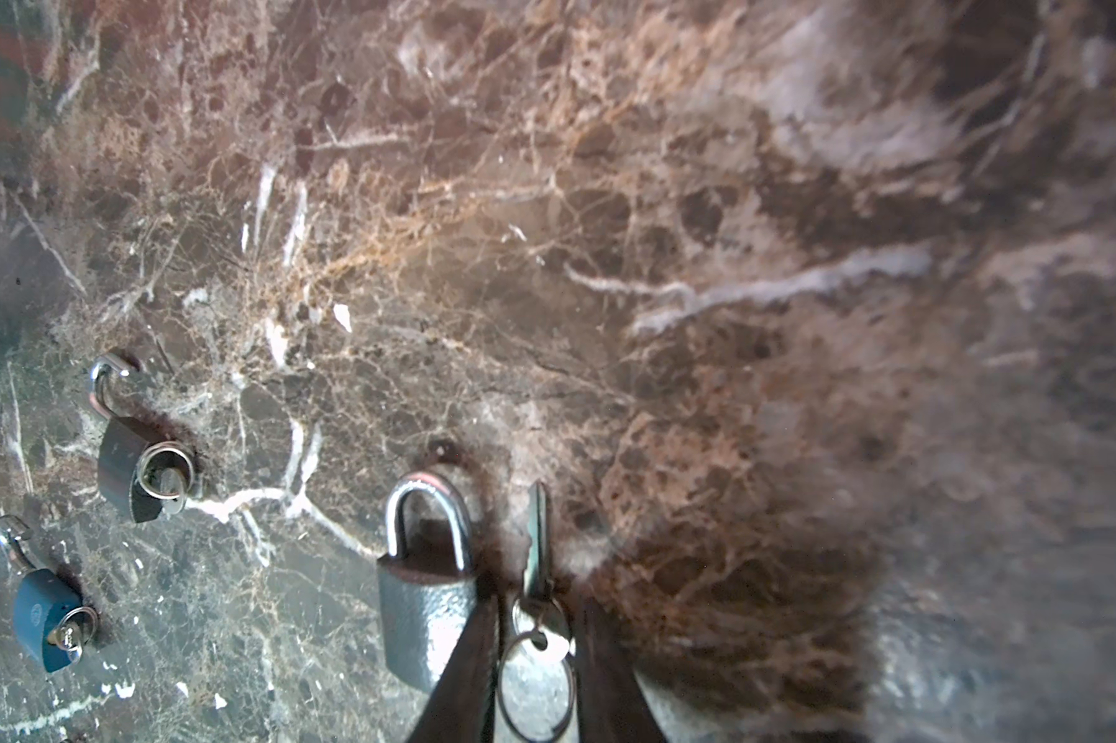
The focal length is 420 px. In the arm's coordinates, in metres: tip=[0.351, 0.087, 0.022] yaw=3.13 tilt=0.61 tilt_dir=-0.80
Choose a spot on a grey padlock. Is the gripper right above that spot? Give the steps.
Grey padlock: pixel (424, 611)
Spot straight below the gripper: (533, 616)
Error right in the picture ≈ -0.024 m
Error up in the picture ≈ 0.000 m
Picture right, in the arm's axes = (cos(yaw), sin(yaw)) = (cos(3.13), sin(3.13)) = (-1.000, 0.012)
Picture up, in the arm's axes = (-sin(yaw), cos(yaw)) = (-0.012, -1.000)
Move = error right × picture right + error up × picture up = -0.024 × (-1.000, 0.012) + 0.000 × (-0.012, -1.000) = (0.024, 0.000) m
Goal = tip + move = (0.351, 0.087) + (0.024, 0.000) = (0.375, 0.087) m
Length of the move = √(0.024² + 0.000²) = 0.024 m
Lined up (within 0.02 m)? 0.024 ≥ 0.02, so no
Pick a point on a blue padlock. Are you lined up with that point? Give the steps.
Blue padlock: pixel (44, 617)
Spot straight below the gripper: (533, 616)
Error right in the picture ≈ -0.266 m
Error up in the picture ≈ -0.062 m
Picture right, in the arm's axes = (cos(yaw), sin(yaw)) = (cos(3.13), sin(3.13)) = (-1.000, 0.012)
Picture up, in the arm's axes = (-sin(yaw), cos(yaw)) = (-0.012, -1.000)
Move = error right × picture right + error up × picture up = -0.266 × (-1.000, 0.012) + (-0.062) × (-0.012, -1.000) = (0.267, 0.059) m
Goal = tip + move = (0.351, 0.087) + (0.267, 0.059) = (0.618, 0.146) m
Length of the move = √(0.267² + 0.059²) = 0.273 m
Lined up (within 0.02 m)? 0.273 ≥ 0.02, so no
